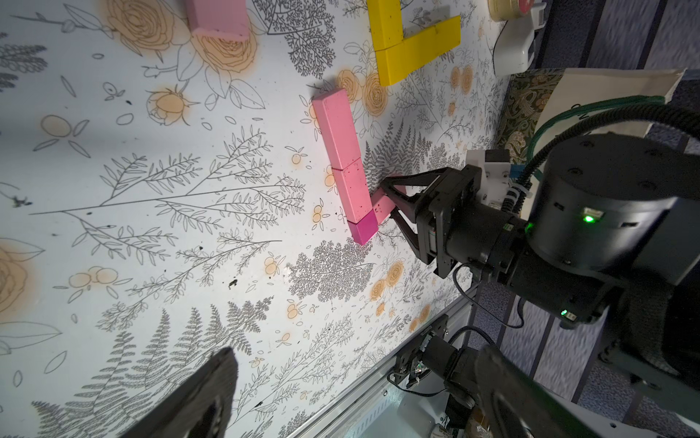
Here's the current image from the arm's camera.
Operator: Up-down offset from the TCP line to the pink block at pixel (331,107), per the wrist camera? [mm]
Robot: up by 72 mm
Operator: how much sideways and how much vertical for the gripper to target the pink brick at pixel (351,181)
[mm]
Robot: left by 2 mm / up by 8 mm
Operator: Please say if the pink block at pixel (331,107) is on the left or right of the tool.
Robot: left
